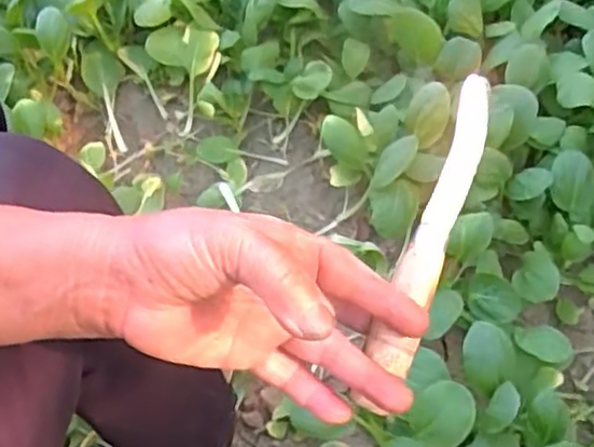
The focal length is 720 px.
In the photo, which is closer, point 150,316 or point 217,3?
point 150,316

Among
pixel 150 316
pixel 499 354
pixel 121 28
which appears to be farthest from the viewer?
pixel 121 28

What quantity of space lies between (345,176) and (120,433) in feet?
1.557

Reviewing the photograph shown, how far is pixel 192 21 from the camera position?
929 mm

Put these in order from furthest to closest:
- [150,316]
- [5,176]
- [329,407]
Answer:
[5,176] > [329,407] > [150,316]

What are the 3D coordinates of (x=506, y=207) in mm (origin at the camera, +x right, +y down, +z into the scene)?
(253, -19, 877)

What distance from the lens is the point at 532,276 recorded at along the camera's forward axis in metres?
0.828

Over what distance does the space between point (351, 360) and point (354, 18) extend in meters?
0.697

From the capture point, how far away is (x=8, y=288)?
321mm

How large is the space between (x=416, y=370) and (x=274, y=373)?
0.397 meters

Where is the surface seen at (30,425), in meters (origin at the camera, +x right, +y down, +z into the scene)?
(-0.152, 0.115, 0.409)

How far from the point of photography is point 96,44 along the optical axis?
3.354ft

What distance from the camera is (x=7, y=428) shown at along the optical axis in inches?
15.32

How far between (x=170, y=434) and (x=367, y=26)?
1.954ft

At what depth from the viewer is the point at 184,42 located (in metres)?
0.942

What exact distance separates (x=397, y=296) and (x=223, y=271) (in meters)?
0.094

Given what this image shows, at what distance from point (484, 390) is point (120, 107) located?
62.9 centimetres

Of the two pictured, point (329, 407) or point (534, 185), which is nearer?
point (329, 407)

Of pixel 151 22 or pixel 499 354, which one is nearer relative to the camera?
pixel 499 354

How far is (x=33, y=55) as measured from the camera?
1.008m

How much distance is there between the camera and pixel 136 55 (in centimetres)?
102.7

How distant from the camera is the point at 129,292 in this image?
1.022ft

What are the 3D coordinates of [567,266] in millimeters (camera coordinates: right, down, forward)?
(331, 52, 890)
